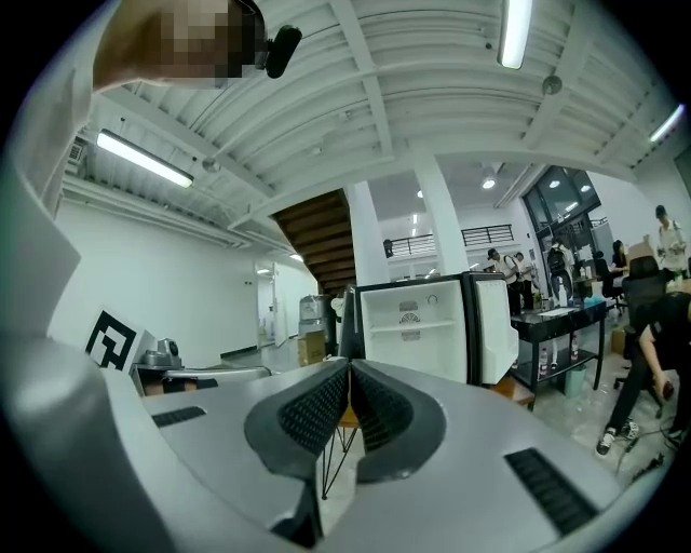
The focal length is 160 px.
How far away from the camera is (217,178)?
1.88m

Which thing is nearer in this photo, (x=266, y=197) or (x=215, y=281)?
(x=266, y=197)

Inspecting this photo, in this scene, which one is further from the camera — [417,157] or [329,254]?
[329,254]

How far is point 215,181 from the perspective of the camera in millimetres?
1923

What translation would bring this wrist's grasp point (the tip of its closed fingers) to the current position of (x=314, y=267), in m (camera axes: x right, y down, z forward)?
(-0.813, -0.347, 3.893)

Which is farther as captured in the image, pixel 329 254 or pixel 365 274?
pixel 329 254

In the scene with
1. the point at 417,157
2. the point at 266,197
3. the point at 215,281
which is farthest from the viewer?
the point at 215,281

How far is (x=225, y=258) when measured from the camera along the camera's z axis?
3440mm

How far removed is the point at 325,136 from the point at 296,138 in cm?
36.3

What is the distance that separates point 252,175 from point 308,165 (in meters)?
0.86

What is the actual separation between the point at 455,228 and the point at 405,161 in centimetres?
110.5

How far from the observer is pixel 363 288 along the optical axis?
0.73m

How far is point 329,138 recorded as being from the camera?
1.66 meters

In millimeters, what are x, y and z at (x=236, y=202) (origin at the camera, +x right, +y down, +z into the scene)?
(-2046, -1419, 2517)

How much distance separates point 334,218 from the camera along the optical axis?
288.7cm

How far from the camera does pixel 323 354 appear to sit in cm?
290.1

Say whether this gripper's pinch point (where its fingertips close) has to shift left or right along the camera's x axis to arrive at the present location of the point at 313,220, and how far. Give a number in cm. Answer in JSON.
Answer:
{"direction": "left", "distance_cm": 63.9}

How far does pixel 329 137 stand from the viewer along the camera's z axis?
1.65 m

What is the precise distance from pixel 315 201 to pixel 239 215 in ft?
5.38

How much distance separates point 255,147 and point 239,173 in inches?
17.14

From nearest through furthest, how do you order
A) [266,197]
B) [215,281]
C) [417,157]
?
[417,157] → [266,197] → [215,281]

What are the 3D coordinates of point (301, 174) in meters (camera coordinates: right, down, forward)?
(-0.707, -1.616, 2.214)

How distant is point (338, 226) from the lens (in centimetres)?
302.3

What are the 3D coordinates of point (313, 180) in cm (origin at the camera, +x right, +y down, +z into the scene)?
(-49.1, -142.0, 212.2)

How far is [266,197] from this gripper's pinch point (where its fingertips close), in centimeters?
294.4

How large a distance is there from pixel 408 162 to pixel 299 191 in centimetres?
159.3
